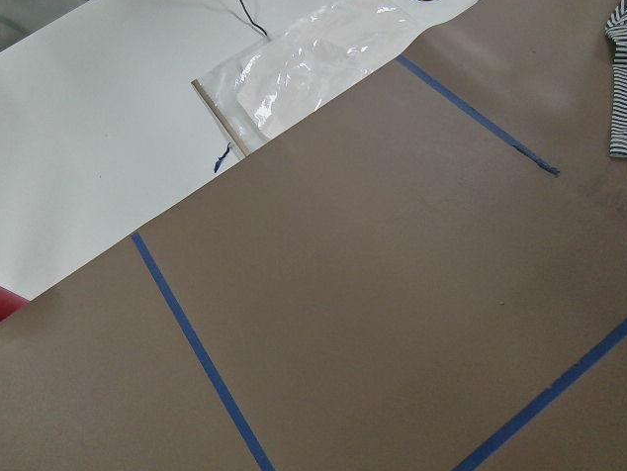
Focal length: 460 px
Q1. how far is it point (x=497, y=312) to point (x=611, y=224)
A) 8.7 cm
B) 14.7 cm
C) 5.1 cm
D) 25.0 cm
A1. B) 14.7 cm

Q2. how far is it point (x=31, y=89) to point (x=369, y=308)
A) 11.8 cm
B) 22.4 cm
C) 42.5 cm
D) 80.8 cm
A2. D) 80.8 cm

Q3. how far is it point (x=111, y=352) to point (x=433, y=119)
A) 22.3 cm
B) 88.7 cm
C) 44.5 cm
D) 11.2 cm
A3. C) 44.5 cm

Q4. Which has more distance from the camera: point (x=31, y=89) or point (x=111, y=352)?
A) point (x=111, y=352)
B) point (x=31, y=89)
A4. B) point (x=31, y=89)

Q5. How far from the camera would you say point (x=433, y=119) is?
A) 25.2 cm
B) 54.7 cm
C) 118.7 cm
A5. B) 54.7 cm

